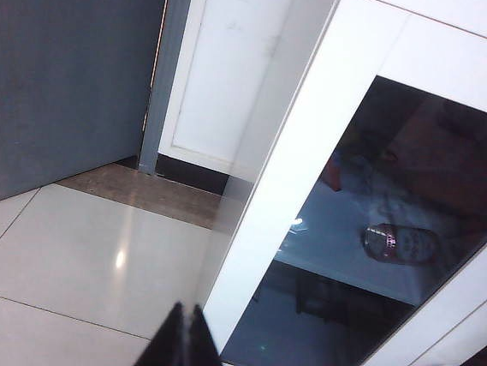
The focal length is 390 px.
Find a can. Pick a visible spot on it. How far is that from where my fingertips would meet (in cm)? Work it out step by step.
Where the fingertips would meet: at (182, 317), depth ≈ 9.5 cm
Can: at (401, 244), depth ≈ 65.8 cm
Forward = object depth - fingertip depth = 65.8 - 9.5 = 56.3 cm
Right of the fingertips ≈ 31.5 cm
Down from the fingertips ≈ 10.3 cm
Distance = √(forward² + right² + down²) = √(56.3² + 31.5² + 10.3²) = 65.3 cm
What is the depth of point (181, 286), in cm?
110.0
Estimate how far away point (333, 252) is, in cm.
66.4
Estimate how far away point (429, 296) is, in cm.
62.6
